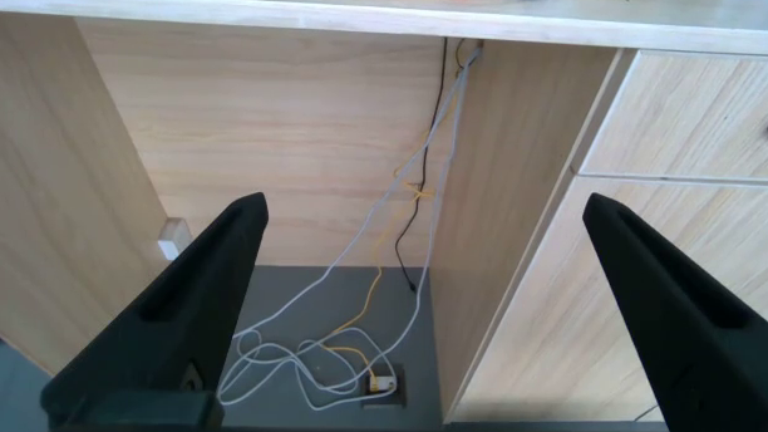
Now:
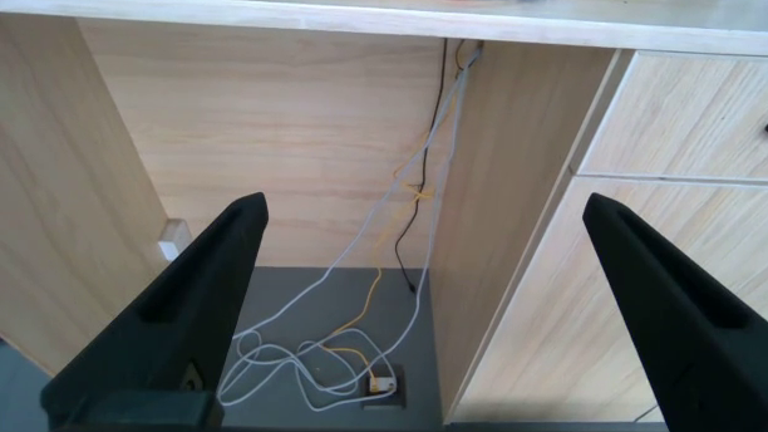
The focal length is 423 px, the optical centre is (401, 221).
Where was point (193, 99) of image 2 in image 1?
[193, 98]
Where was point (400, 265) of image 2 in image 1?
[401, 264]
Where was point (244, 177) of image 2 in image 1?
[244, 176]
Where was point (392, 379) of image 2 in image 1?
[392, 378]
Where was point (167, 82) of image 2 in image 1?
[166, 80]
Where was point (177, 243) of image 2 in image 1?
[177, 242]
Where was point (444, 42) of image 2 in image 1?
[444, 40]
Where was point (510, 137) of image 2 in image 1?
[510, 136]
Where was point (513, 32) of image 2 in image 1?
[515, 31]
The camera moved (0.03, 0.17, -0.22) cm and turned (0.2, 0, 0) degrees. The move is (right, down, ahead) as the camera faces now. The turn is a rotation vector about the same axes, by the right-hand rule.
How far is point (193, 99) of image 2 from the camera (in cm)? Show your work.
Same point in image 1: (193, 98)
Lens distortion: small
Corrected for the turn = (193, 98) rotated by (-0.2, 0, 0) degrees = (193, 100)
Shift in y = 100 − 99 = 1 px, too small to triangulate
Depth by eye ≈ 88.9 cm
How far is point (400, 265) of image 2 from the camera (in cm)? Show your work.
Same point in image 1: (401, 264)
Lens distortion: small
Corrected for the turn = (401, 264) rotated by (-0.2, 0, 0) degrees = (401, 265)
Shift in x = 401 − 400 = 1 px, too small to triangulate
Depth by eye ≈ 130.5 cm
